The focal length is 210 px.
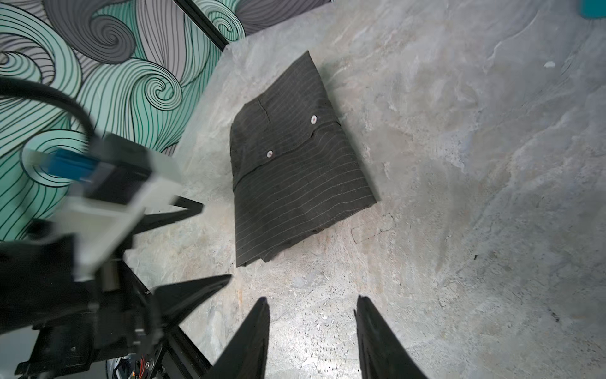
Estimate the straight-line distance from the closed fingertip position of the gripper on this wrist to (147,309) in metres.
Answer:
0.147

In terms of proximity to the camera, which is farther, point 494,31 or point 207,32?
point 207,32

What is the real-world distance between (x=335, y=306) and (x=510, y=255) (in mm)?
182

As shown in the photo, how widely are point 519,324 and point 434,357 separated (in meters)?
0.075

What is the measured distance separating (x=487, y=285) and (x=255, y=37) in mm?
753

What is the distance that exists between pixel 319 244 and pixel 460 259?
16.1cm

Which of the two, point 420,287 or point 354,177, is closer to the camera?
point 420,287

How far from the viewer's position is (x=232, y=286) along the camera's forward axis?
35.2 cm

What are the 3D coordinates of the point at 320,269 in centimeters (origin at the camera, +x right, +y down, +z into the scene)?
(1.4, 10.3, 28.3)

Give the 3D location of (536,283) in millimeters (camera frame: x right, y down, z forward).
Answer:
(192, 77, 180)

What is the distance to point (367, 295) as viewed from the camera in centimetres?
24.2

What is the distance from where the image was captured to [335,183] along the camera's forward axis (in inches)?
11.25

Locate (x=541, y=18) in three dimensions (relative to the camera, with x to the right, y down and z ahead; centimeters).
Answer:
(27.6, -18.9, 25.2)

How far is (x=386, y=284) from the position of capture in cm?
23.6

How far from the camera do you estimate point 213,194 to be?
0.470 metres

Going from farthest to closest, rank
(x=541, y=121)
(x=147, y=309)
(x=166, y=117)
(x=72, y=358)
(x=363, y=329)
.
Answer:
(x=166, y=117) → (x=72, y=358) → (x=541, y=121) → (x=147, y=309) → (x=363, y=329)

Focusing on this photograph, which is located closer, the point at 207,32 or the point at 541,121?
the point at 541,121

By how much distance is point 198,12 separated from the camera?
68.9cm

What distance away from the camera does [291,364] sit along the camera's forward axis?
0.259m

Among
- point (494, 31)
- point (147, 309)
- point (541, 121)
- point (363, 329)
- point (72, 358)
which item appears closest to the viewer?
point (363, 329)

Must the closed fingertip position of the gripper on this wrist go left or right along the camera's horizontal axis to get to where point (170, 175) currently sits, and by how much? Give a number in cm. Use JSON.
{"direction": "left", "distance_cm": 9.7}

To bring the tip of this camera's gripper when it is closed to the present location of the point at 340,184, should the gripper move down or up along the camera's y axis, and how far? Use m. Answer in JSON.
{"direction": "up", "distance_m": 0.053}

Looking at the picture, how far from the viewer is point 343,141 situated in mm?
299

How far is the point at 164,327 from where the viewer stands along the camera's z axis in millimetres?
179

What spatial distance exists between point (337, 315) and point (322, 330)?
2.6 cm

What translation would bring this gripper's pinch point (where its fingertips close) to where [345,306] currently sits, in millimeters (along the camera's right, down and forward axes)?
(42, 82, 156)

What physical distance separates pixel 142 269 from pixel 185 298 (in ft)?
1.495
